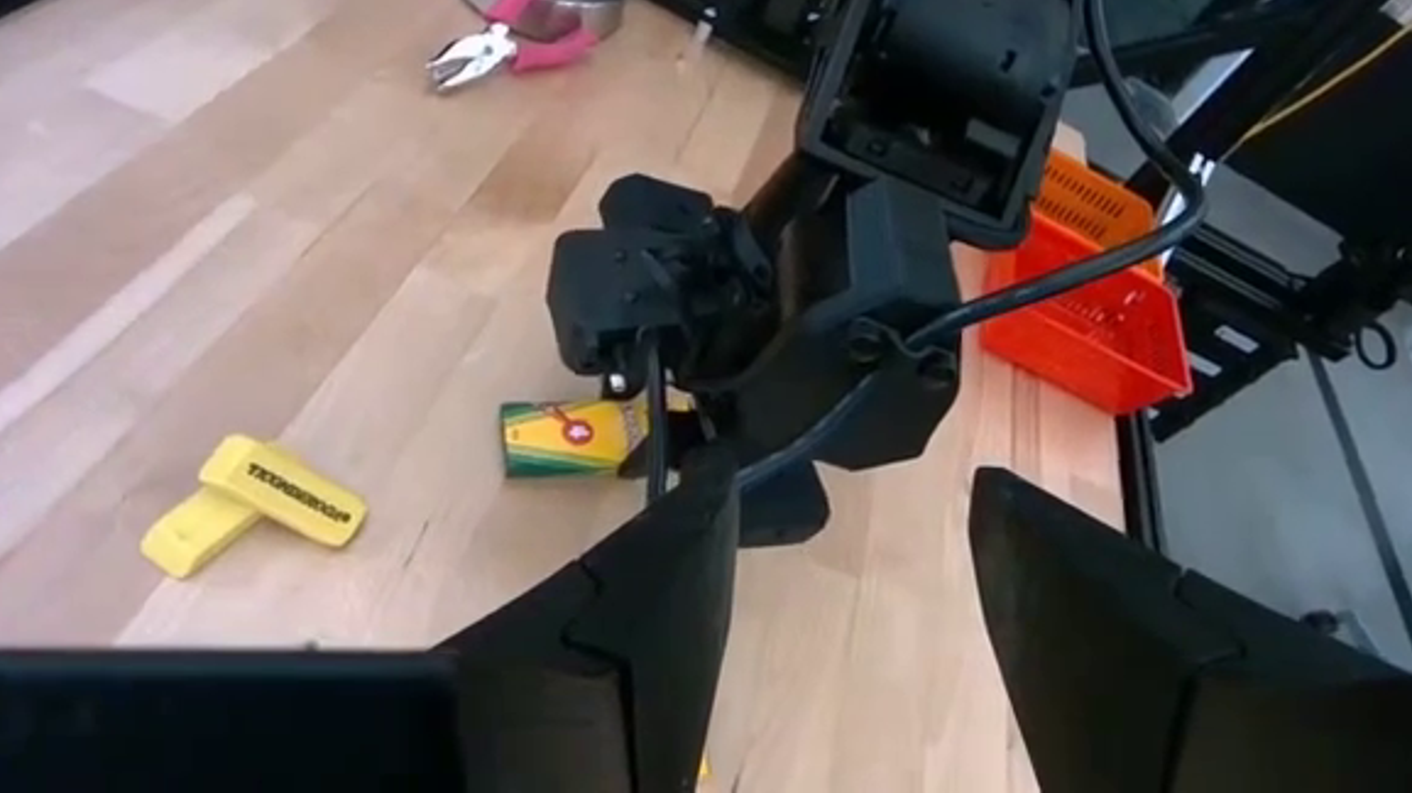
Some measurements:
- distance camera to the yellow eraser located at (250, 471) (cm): 31
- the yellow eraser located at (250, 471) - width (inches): 1
